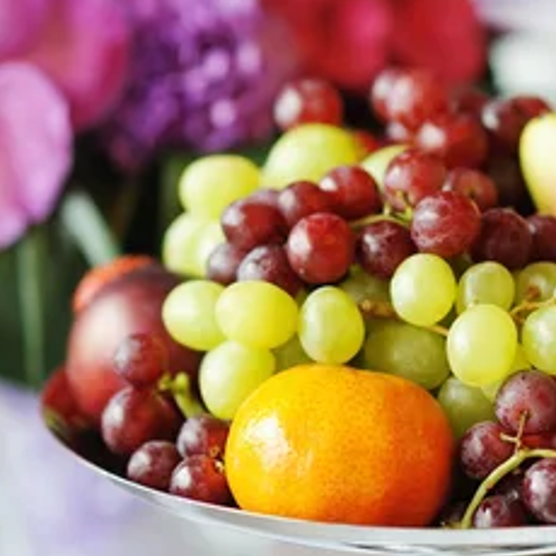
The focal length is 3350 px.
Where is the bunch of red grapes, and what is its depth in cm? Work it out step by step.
Position in the image: (419, 192)
Edges: (211, 255), (516, 163)
Size in the image = sqrt((516 - 211)^2 + (255 - 163)^2) = 319 px
Real size: about 10.3 cm
Distance = focal length * real size / size in the image = 3350 * 10.3 / 319 = 108.2 cm
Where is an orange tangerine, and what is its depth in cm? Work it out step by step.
Position in the image: (342, 448)
Edges: (228, 441), (450, 458)
Size in the image = sqrt((450 - 228)^2 + (458 - 441)^2) = 223 px
Real size: about 6.8 cm
Distance = focal length * real size / size in the image = 3350 * 6.8 / 223 = 102.2 cm
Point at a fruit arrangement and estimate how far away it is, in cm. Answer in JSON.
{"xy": [436, 325], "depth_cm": 105.2}
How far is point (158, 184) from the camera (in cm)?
134.3
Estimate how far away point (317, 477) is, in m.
1.023
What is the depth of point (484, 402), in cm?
104.6
